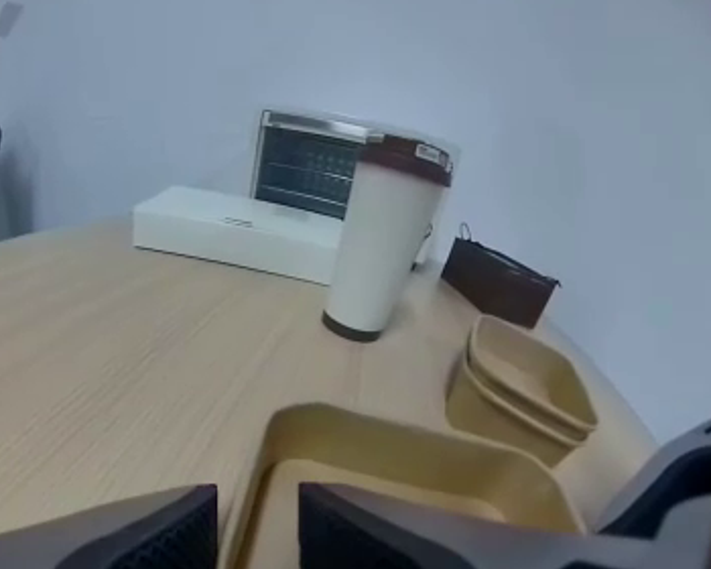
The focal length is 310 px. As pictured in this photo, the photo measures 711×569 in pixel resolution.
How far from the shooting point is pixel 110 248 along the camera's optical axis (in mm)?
344

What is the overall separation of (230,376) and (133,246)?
1.040 ft

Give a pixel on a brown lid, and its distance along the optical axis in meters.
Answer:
[407, 157], 0.251 meters

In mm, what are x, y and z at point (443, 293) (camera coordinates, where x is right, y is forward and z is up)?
(168, 607, -16)

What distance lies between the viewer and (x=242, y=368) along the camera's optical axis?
0.706ft

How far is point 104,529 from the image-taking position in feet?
0.132

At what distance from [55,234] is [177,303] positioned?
12.42 inches

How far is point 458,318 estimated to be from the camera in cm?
49.6

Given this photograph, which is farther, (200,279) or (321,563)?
(200,279)

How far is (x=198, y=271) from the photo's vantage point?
357mm

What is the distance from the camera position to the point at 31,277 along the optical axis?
8.49 inches

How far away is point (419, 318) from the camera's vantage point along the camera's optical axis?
441 mm

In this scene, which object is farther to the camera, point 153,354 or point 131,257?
point 131,257

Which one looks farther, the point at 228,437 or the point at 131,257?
the point at 131,257

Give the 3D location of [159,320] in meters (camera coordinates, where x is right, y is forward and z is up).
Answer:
(-0.173, 0.234, -0.029)

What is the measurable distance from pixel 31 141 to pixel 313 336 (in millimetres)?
1689

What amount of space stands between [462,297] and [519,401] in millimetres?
435

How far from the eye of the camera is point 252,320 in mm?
287
